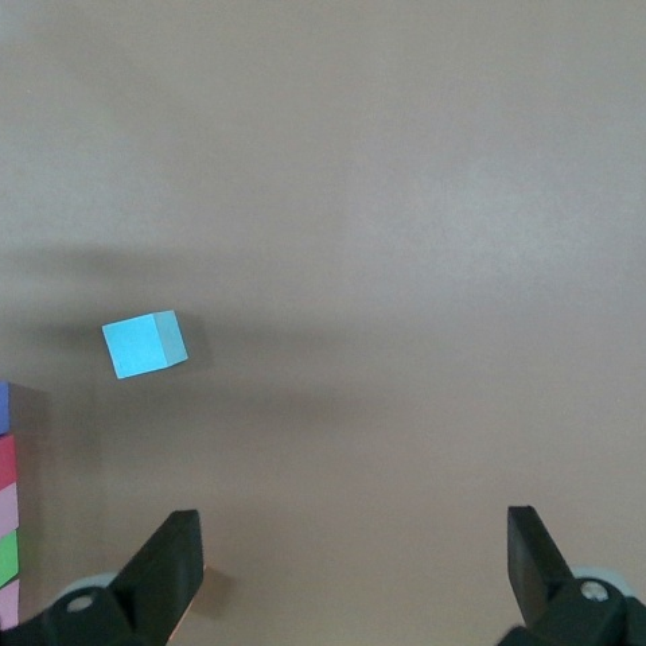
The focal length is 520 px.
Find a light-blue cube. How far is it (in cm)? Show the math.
Location: (147, 343)
Edge pixels: (138, 316), (152, 371)
Span in pixels = √((152 − 138)² + (371 − 316)²) = 57 px
Physical span ≈ 6.2 cm
Distance = focal length × physical span ÷ span in pixels = 520 × 6.2 ÷ 57 = 56.6 cm
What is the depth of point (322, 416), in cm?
63.5
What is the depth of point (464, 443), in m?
0.634
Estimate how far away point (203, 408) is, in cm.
63.7
